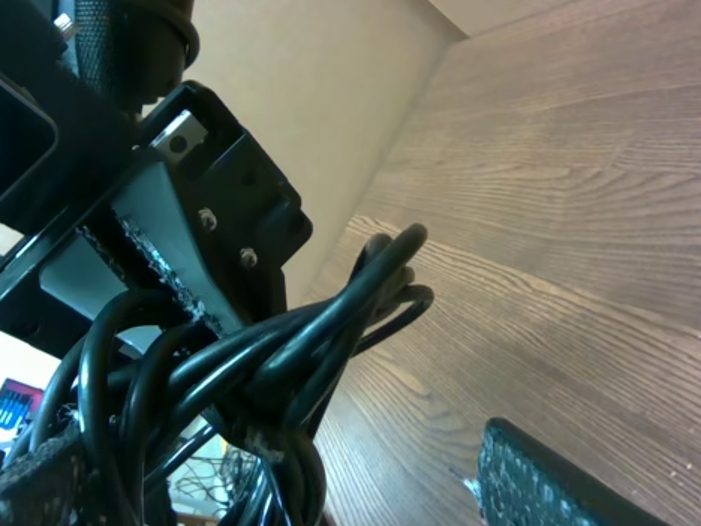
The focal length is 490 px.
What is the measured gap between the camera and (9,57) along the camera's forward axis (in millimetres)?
103

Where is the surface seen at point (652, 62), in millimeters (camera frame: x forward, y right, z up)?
(519, 304, 204)

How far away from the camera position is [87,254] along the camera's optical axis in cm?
12.7

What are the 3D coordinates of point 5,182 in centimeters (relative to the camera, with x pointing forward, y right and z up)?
(11.2, -8.6, 2.0)

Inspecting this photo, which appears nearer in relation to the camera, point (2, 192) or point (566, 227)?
point (2, 192)

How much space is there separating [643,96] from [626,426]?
327mm

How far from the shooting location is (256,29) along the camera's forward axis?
833 mm

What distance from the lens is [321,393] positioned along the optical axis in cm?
10.1

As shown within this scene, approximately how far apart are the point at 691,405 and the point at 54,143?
0.396 m

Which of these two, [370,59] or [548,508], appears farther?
[370,59]

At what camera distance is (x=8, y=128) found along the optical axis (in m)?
0.106

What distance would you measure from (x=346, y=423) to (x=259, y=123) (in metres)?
0.539

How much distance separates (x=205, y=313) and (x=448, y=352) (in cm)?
47.1

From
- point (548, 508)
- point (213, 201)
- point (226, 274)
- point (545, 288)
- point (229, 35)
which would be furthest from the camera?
point (229, 35)

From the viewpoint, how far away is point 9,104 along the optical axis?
0.104 metres

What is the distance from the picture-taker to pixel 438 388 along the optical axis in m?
0.541

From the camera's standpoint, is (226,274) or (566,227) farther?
(566,227)

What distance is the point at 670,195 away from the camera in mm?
429

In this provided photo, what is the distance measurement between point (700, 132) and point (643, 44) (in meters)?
0.161

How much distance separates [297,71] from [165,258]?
830 mm

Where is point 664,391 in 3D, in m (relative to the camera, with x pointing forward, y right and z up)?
(0.360, 0.218, -0.090)

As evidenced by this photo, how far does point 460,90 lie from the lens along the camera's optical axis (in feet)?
2.738

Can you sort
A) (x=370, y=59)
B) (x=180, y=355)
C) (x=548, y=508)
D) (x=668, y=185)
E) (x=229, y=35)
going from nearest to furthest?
(x=548, y=508) < (x=180, y=355) < (x=668, y=185) < (x=229, y=35) < (x=370, y=59)
